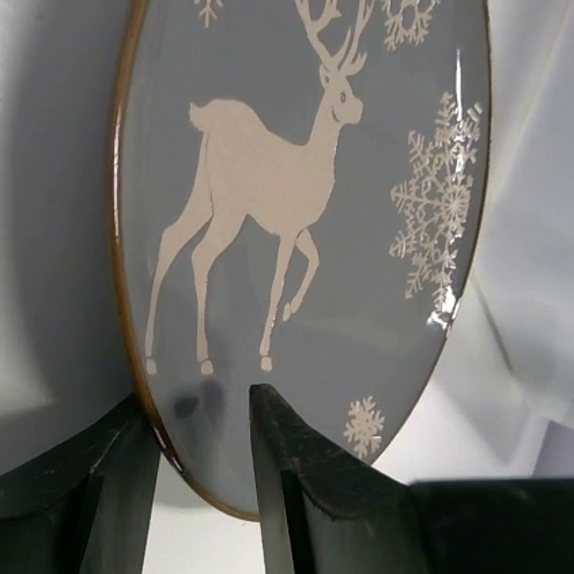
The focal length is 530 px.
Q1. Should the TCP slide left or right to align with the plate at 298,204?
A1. right

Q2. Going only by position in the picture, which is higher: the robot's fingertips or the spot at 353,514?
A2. the robot's fingertips

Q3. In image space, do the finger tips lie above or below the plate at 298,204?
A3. below

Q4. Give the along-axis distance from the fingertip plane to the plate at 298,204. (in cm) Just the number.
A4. 5.7

